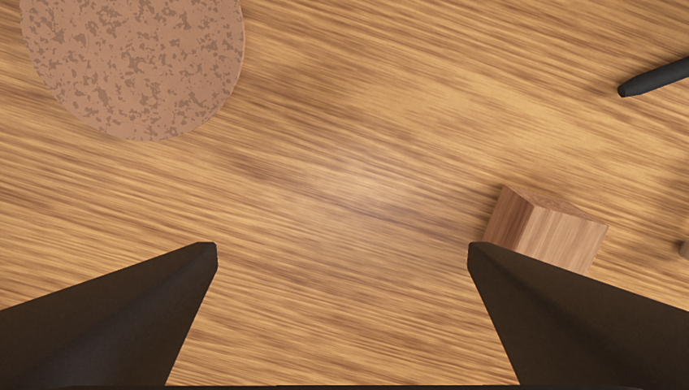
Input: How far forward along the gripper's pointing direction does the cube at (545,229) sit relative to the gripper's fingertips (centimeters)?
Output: 5.1 cm forward.
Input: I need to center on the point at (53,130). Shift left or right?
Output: My answer: left.
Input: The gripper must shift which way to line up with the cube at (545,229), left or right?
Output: Right, as far as I can tell.
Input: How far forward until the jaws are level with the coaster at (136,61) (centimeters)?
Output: 7.8 cm ahead.
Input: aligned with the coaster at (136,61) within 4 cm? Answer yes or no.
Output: No.
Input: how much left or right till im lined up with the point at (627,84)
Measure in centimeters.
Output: Maybe 11.7 cm right.
